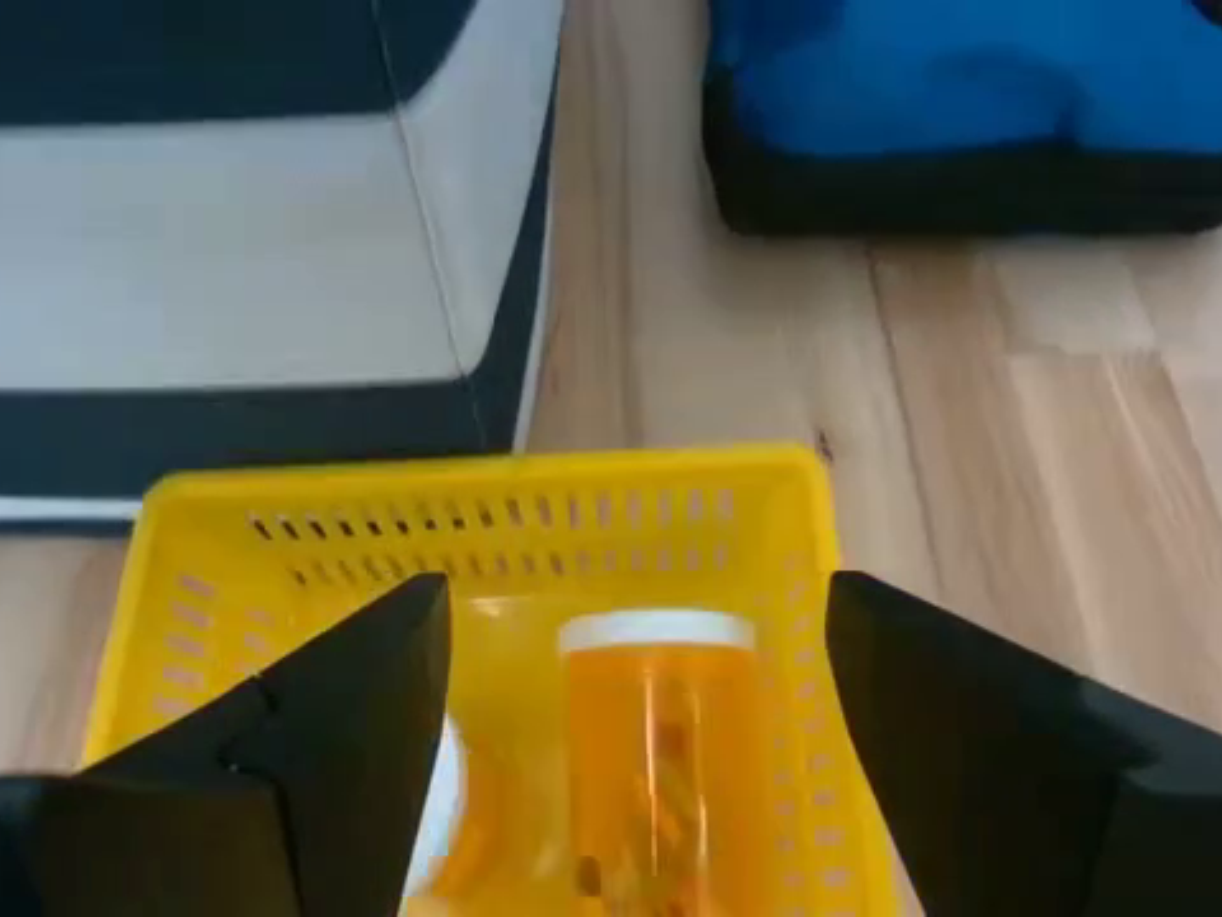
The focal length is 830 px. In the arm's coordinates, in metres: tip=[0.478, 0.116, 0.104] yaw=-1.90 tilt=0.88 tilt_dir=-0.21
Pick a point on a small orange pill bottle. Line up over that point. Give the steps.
Small orange pill bottle: at (663, 727)
Spot straight below the gripper: (675, 733)
Gap right in the picture ≈ -0.003 m
Gap up in the picture ≈ 0.001 m
Picture right, in the arm's axes = (cos(yaw), sin(yaw)) = (cos(-1.90), sin(-1.90)) = (-0.323, -0.946)
Picture up, in the arm's axes = (-sin(yaw), cos(yaw)) = (0.946, -0.323)
Move = gap right · picture right + gap up · picture up = -0.003 · (-0.323, -0.946) + 0.001 · (0.946, -0.323) = (0.002, 0.003) m
New position = tip + move = (0.478, 0.116) + (0.002, 0.003) = (0.480, 0.119) m
Length of the move = √(0.002² + 0.003²) = 0.004 m
Lined up to begin with (within 0.02 m)? 0.004 < 0.02, so yes
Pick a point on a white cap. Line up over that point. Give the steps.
White cap: at (658, 625)
Spot straight below the gripper: (675, 733)
Gap right in the picture ≈ -0.002 m
Gap up in the picture ≈ 0.021 m
Picture right, in the arm's axes = (cos(yaw), sin(yaw)) = (cos(-1.90), sin(-1.90)) = (-0.323, -0.946)
Picture up, in the arm's axes = (-sin(yaw), cos(yaw)) = (0.946, -0.323)
Move = gap right · picture right + gap up · picture up = -0.002 · (-0.323, -0.946) + 0.021 · (0.946, -0.323) = (0.021, -0.005) m
New position = tip + move = (0.478, 0.116) + (0.021, -0.005) = (0.499, 0.111) m
Length of the move = √(0.021² + (-0.005)²) = 0.022 m
Lined up to begin with (within 0.02 m)? 0.022 ≥ 0.02, so no
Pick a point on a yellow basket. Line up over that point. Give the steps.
Yellow basket: at (566, 536)
Spot straight below the gripper: (675, 733)
Gap right in the picture ≈ -0.024 m
Gap up in the picture ≈ 0.050 m
Picture right, in the arm's axes = (cos(yaw), sin(yaw)) = (cos(-1.90), sin(-1.90)) = (-0.323, -0.946)
Picture up, in the arm's axes = (-sin(yaw), cos(yaw)) = (0.946, -0.323)
Move = gap right · picture right + gap up · picture up = -0.024 · (-0.323, -0.946) + 0.050 · (0.946, -0.323) = (0.055, 0.007) m
New position = tip + move = (0.478, 0.116) + (0.055, 0.007) = (0.533, 0.123) m
Length of the move = √(0.055² + 0.007²) = 0.055 m
Lined up to begin with (within 0.02 m)? 0.055 ≥ 0.02, so no
